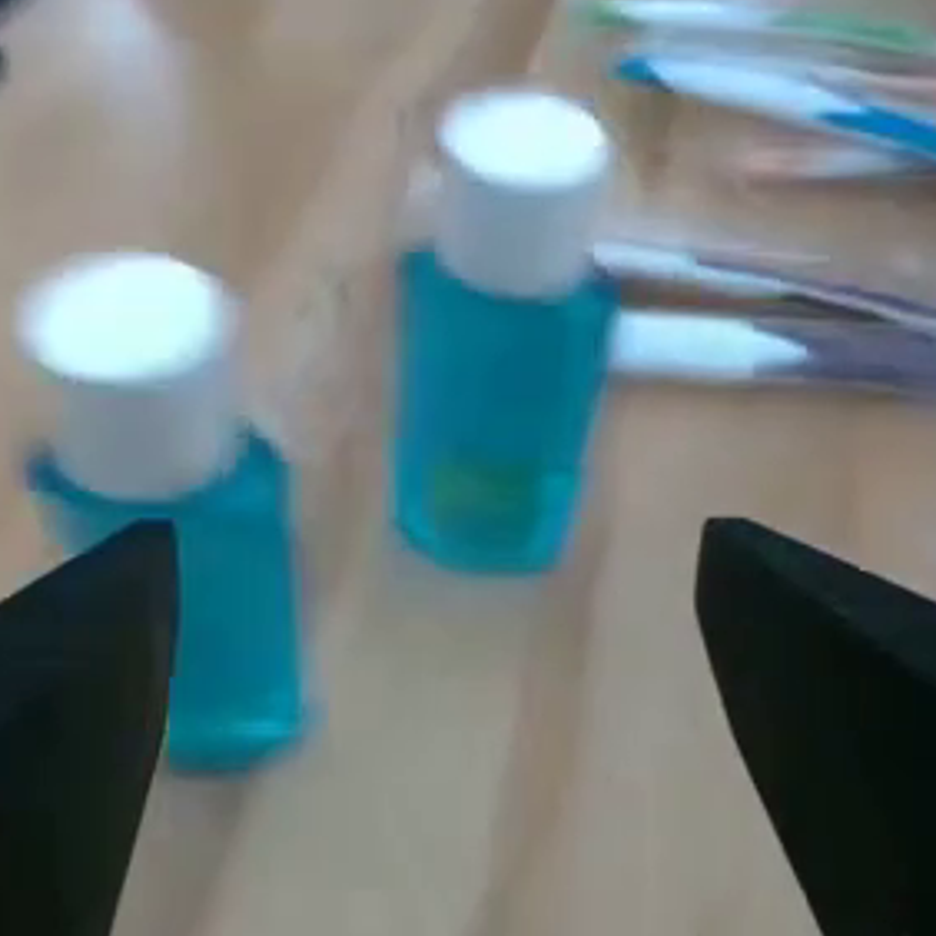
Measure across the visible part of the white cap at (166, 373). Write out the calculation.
Actual span ≈ 2.0 cm
Opposite edges: (50, 381), (229, 370)
Span in the image = sqrt((229 - 50)^2 + (381 - 370)^2) = 179 px
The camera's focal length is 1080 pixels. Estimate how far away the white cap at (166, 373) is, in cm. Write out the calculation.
Distance from the camera = focal length * actual span / span in the image = 1080 * 2.0 / 179 = 12.1 cm
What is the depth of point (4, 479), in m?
0.222
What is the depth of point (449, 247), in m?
0.157
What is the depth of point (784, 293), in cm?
25.5
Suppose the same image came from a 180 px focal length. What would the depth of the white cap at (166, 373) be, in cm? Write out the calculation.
Distance from the camera = focal length * actual span / span in the image = 180 * 2.0 / 179 = 2.0 cm
